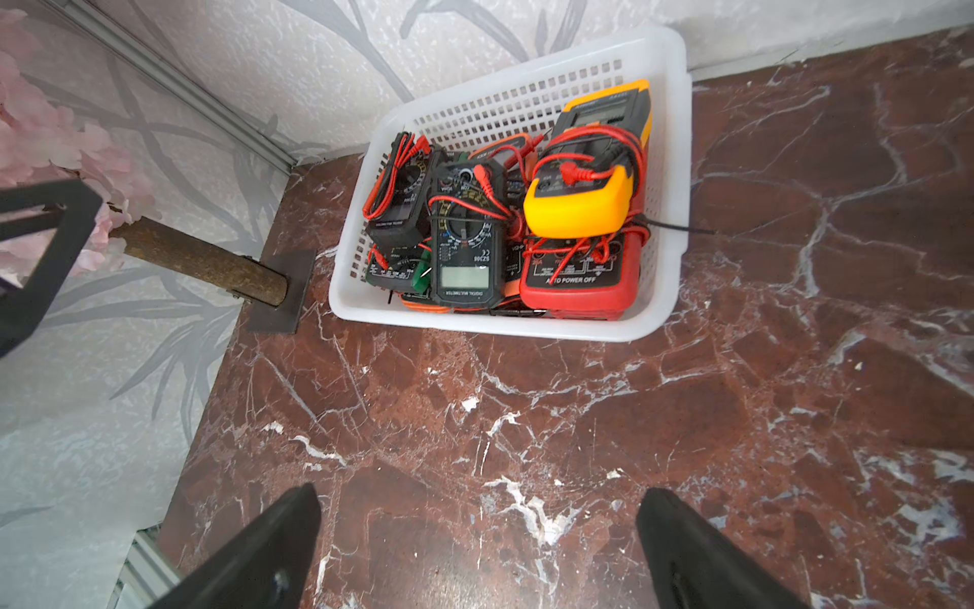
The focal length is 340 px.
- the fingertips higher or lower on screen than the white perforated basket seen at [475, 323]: lower
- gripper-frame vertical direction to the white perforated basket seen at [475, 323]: down
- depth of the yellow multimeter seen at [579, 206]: 21.1 centimeters
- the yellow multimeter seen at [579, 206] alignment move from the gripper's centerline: right: 6.3 centimeters / up: 4.5 centimeters
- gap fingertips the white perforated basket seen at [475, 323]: 20.1 centimeters
